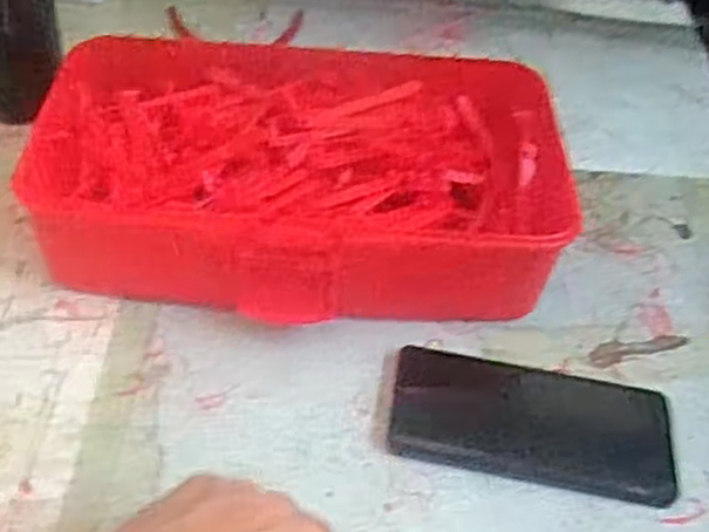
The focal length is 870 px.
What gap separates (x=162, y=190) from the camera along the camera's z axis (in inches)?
23.36

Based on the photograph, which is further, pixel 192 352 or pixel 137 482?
pixel 192 352

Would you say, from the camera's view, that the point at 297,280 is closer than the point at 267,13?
Yes

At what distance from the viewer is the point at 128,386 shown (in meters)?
0.530

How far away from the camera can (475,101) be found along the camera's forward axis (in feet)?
2.190

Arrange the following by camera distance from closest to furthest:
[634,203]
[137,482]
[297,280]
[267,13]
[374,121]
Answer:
[137,482]
[297,280]
[374,121]
[634,203]
[267,13]

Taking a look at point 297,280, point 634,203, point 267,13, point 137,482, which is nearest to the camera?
point 137,482

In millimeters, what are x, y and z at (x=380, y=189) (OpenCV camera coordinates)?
(17, -55, 619)

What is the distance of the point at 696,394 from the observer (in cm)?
57.1

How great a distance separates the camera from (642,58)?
2.852 feet

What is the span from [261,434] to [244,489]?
14.6cm

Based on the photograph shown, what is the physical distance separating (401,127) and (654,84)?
0.353 metres

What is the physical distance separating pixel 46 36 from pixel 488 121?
0.357m

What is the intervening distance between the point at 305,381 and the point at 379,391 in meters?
0.047

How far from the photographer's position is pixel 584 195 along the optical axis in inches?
27.31

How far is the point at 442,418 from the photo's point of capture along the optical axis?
53.8cm

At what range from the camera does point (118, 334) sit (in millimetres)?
554

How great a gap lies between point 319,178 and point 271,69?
0.114 metres

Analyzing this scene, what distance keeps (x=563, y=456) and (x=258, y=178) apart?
26.7cm

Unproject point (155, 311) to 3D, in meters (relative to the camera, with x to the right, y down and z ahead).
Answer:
(-0.134, 0.030, 0.572)

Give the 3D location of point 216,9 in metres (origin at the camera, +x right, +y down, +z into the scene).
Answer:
(-0.139, -0.257, 0.858)

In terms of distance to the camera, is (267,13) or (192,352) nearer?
(192,352)

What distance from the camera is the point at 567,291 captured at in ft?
2.045
